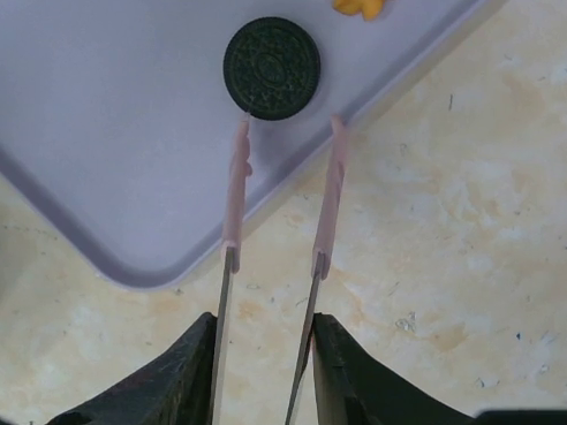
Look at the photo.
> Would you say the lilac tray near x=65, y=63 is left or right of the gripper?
Left
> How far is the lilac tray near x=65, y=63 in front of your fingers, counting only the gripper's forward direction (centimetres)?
15.5cm
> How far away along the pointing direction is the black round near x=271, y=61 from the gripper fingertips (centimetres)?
13.7cm
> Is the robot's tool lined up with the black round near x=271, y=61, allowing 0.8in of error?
Yes
